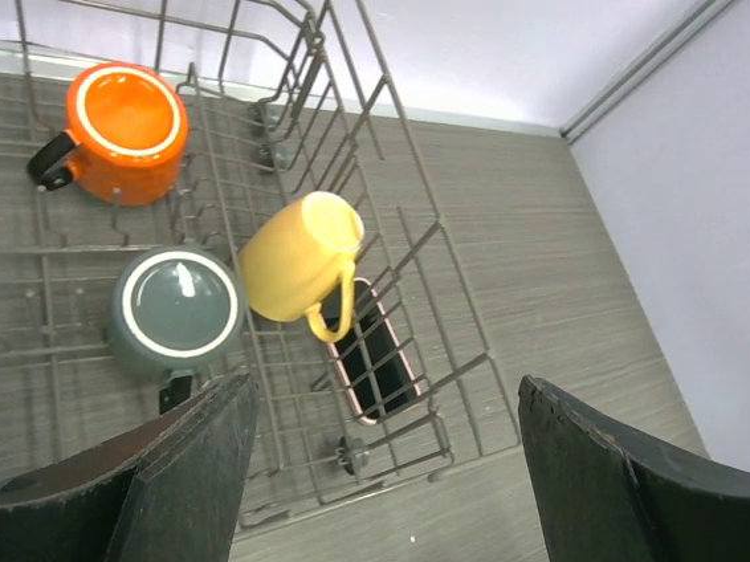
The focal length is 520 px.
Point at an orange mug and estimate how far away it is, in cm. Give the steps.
Pixel: (125, 135)
Edges: (98, 196), (125, 62)
Span in the image = sqrt((125 - 98)^2 + (196 - 62)^2) = 137 px
Physical span ≈ 11.0 cm
Depth = focal length * physical span / span in the image = 520 * 11.0 / 137 = 41.8 cm
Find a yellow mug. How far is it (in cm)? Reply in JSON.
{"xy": [301, 255], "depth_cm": 39.5}
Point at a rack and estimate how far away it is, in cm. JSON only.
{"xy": [51, 251], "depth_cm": 42.1}
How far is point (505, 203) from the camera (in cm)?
75.7
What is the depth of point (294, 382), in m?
0.49
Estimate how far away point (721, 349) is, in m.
0.77
